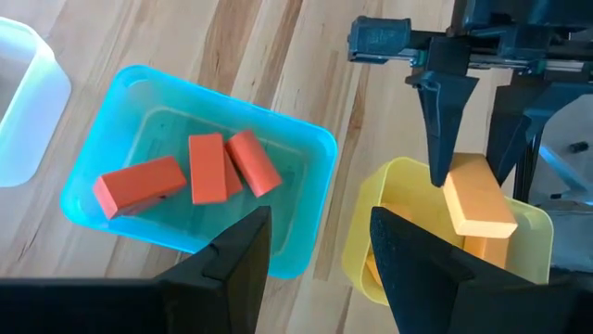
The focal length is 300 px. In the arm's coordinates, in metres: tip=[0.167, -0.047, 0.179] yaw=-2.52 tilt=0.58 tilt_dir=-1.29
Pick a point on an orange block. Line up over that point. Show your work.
Orange block: pixel (132, 188)
Going straight down, the gripper lands at: (267, 226)
Offset right in the image ≈ -0.111 m
Offset up in the image ≈ 0.028 m
Image right, in the arm's axes = (cos(yaw), sin(yaw)) = (cos(-2.52), sin(-2.52)) = (-0.813, -0.582)
Image up, in the arm's axes = (-sin(yaw), cos(yaw)) = (0.582, -0.813)
Move = offset right · image right + offset up · image up = -0.111 · (-0.813, -0.582) + 0.028 · (0.582, -0.813) = (0.107, 0.042) m
New position = tip + move = (0.167, -0.047) + (0.107, 0.042) = (0.274, -0.005) m
Length of the move = √(0.107² + 0.042²) = 0.115 m
Lined up before the move (within 0.02 m)? 0.115 ≥ 0.02, so no
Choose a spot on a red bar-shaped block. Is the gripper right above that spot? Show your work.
Red bar-shaped block: pixel (207, 144)
Going straight down, the gripper lands at: (267, 226)
Offset right in the image ≈ -0.059 m
Offset up in the image ≈ 0.073 m
Image right, in the arm's axes = (cos(yaw), sin(yaw)) = (cos(-2.52), sin(-2.52)) = (-0.813, -0.582)
Image up, in the arm's axes = (-sin(yaw), cos(yaw)) = (0.582, -0.813)
Move = offset right · image right + offset up · image up = -0.059 · (-0.813, -0.582) + 0.073 · (0.582, -0.813) = (0.090, -0.025) m
New position = tip + move = (0.167, -0.047) + (0.090, -0.025) = (0.257, -0.072) m
Length of the move = √(0.090² + (-0.025)²) = 0.093 m
Lined up (within 0.02 m)? 0.093 ≥ 0.02, so no
